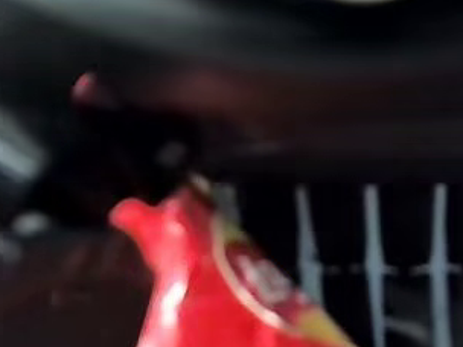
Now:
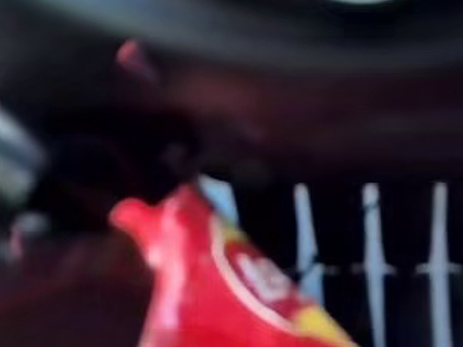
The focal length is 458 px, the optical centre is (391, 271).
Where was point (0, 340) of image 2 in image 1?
on the gripper
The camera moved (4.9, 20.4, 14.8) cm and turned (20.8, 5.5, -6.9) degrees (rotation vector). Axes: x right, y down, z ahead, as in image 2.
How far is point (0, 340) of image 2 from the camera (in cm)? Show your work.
Match in image 1: it moves with the camera, so can't triangulate
Estimated depth: about 5.5 cm
